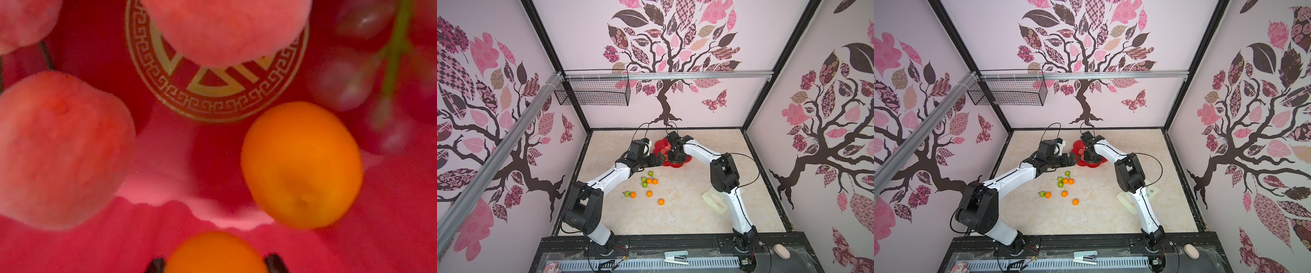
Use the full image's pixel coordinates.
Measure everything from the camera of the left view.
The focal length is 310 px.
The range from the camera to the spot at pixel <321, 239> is 10.6 cm.
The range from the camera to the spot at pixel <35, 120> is 7.4 cm.
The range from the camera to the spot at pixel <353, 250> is 10.2 cm.
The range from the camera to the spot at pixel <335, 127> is 7.9 cm.
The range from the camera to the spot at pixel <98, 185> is 8.3 cm.
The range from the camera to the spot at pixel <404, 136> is 8.5 cm.
